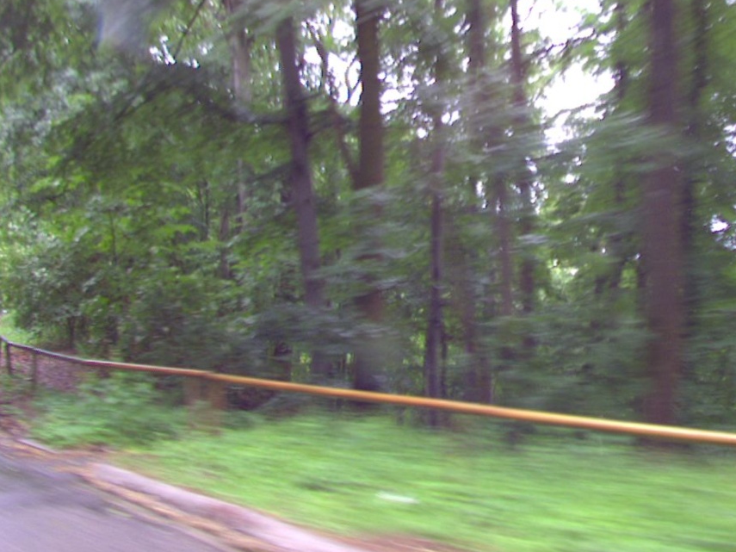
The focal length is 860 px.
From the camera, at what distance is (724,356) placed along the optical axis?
16.5m

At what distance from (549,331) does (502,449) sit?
1642cm

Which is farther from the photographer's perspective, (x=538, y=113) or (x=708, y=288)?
(x=708, y=288)

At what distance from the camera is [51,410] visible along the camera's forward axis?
43.7 ft

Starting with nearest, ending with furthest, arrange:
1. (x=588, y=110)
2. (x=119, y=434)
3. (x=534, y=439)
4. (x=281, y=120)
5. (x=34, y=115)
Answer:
1. (x=588, y=110)
2. (x=119, y=434)
3. (x=534, y=439)
4. (x=281, y=120)
5. (x=34, y=115)

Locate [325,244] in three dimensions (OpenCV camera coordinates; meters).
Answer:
(-1.16, -0.88, 25.71)

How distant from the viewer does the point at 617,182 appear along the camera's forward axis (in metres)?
21.8

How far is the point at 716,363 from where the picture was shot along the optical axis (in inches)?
643

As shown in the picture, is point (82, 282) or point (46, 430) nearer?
point (46, 430)

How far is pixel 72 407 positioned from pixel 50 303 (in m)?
17.3

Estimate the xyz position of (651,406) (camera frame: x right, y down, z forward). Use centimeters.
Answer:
(532, 237, 1555)

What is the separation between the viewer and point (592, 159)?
970 cm

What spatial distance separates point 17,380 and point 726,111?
17.4 metres

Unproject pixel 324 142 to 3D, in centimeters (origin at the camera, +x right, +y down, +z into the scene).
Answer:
(-106, -345, 2335)

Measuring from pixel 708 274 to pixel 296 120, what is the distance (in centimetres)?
1074

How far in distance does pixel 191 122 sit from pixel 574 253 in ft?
34.9

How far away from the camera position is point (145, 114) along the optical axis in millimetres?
22323

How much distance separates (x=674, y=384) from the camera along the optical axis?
13064 millimetres

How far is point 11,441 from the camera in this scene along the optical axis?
1143 cm

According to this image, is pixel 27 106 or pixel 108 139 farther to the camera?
pixel 27 106

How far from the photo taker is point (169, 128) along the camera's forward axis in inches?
880

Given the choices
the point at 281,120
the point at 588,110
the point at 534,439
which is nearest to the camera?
the point at 588,110

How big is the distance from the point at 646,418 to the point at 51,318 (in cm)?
2183
